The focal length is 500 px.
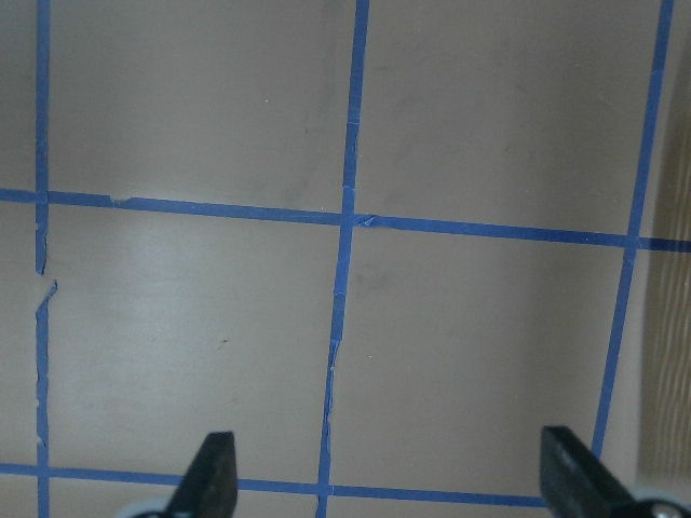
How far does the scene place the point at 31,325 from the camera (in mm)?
420

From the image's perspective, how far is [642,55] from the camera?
15.52 inches

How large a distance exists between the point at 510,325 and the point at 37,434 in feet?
1.377

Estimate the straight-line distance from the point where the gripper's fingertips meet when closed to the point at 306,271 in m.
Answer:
0.265

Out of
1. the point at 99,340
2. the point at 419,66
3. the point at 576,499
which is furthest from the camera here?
the point at 99,340

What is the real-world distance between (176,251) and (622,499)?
36.8 cm

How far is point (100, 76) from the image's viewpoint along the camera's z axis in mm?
390

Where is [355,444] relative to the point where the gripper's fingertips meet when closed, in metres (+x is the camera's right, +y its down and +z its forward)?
(-0.005, 0.105, 0.281)

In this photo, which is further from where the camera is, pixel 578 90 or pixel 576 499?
pixel 578 90

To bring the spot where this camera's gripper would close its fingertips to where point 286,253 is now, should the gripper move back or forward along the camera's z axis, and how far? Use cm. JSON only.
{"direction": "forward", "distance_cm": 25.4}

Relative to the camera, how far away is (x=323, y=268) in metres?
0.416

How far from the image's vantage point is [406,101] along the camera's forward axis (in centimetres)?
39.7

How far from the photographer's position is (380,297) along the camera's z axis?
0.421 m

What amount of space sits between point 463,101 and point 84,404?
1.331 feet

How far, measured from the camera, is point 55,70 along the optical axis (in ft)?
1.275

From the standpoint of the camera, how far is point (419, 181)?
0.407m

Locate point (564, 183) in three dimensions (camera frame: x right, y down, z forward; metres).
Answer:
(0.176, -0.061, 0.409)

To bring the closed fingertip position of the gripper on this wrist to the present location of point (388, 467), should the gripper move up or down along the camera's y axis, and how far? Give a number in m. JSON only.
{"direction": "down", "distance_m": 0.128}

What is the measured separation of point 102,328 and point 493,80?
1.243 ft

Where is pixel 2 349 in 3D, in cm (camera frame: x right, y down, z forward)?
(-29.2, 7.6, 42.2)

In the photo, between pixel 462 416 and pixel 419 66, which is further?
pixel 462 416

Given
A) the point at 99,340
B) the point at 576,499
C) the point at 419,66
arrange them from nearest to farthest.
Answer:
the point at 576,499
the point at 419,66
the point at 99,340

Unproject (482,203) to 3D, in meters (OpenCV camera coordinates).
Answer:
(0.110, -0.046, 0.410)

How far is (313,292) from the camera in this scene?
1.377 ft

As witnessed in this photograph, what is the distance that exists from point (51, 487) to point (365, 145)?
1.333 ft

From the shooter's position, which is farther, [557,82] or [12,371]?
[12,371]

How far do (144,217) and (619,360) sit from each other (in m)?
0.419
